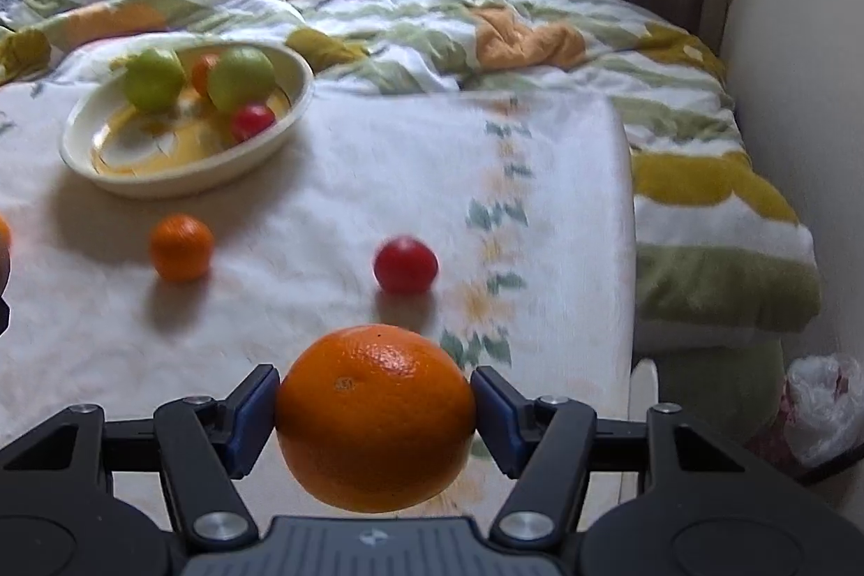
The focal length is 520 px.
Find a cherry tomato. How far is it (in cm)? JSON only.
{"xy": [405, 268], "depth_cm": 25.5}
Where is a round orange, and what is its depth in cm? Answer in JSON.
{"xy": [180, 240], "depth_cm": 26.0}
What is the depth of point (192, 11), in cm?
91.9
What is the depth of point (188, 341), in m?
0.25
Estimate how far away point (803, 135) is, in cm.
64.9
